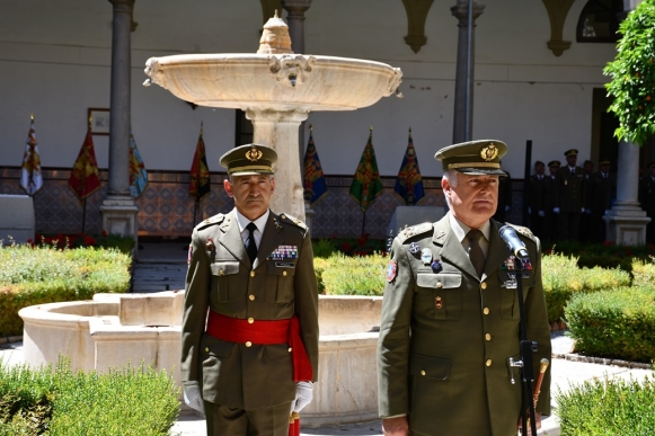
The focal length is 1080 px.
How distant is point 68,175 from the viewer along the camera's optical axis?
19851 mm

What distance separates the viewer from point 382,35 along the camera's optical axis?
834 inches

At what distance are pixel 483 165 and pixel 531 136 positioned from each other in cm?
1838

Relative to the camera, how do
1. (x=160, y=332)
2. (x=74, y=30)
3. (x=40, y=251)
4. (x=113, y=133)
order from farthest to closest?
(x=74, y=30) > (x=113, y=133) > (x=40, y=251) > (x=160, y=332)

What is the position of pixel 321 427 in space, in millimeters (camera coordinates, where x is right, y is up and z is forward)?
(-36, -1334, 6861)

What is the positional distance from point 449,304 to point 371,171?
54.8 feet

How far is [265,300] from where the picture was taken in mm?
4708

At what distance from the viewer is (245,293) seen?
469cm

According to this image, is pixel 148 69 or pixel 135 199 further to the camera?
pixel 135 199

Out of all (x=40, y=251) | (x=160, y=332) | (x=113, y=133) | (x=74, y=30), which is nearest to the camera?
(x=160, y=332)

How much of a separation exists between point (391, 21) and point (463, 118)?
4.51 meters

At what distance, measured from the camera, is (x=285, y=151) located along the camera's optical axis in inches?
309

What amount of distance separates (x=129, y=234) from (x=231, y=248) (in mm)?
12159

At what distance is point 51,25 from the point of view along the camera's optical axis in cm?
1967

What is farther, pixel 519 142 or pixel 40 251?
pixel 519 142

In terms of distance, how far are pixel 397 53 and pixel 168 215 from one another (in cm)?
554

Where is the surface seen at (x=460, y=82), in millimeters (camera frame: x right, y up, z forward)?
(2160, 2197, 17493)

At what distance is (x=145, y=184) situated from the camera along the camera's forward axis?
777 inches

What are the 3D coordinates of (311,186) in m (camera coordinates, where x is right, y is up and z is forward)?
(-0.30, 0.59, 20.23)

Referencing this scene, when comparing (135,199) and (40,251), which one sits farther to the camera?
(135,199)

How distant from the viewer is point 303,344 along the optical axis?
4764mm

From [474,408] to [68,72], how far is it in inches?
674

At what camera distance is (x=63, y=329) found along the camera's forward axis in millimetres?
7392
